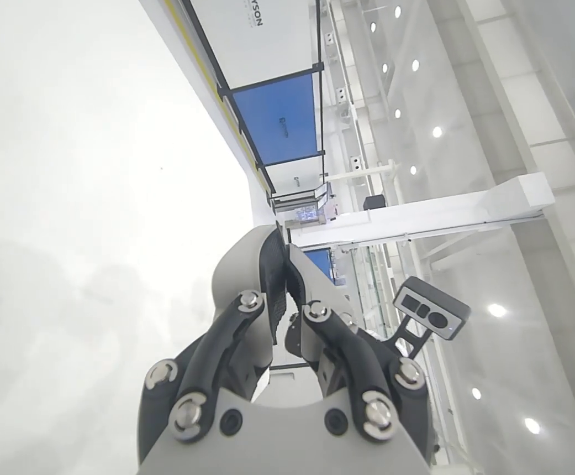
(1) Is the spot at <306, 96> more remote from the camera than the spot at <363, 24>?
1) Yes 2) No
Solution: 2
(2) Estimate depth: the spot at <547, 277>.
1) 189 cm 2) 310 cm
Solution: 2
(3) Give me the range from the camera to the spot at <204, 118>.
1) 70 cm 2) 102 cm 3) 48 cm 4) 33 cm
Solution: 3
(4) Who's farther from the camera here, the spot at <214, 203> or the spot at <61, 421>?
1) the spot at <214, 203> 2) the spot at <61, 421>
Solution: 1
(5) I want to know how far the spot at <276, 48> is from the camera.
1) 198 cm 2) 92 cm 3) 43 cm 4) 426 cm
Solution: 1
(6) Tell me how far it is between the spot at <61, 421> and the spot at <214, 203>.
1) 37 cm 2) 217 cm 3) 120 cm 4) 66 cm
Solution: 1
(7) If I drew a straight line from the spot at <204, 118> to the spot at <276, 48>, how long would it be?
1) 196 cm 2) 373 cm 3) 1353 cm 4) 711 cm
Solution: 1
